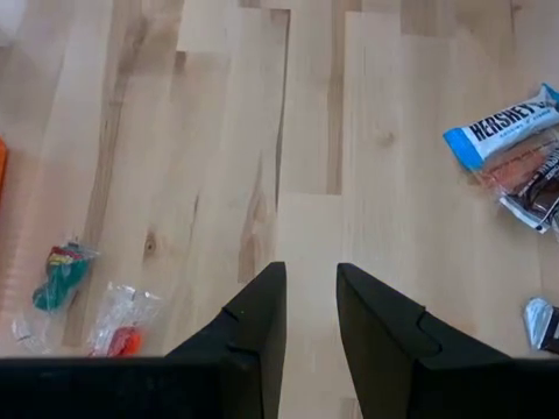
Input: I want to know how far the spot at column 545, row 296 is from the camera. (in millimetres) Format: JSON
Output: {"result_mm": 240}
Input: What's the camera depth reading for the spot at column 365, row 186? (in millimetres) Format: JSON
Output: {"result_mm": 262}
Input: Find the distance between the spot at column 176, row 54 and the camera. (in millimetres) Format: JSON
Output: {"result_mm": 293}
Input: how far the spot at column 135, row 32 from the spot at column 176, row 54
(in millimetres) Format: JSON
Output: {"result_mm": 40}
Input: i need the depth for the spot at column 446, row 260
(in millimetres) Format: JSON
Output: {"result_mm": 247}
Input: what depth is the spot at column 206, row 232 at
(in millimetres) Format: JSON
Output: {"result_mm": 255}
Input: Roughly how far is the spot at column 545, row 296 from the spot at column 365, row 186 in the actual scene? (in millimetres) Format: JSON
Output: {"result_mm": 134}
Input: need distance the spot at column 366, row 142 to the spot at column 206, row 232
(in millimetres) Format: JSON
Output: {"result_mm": 129}
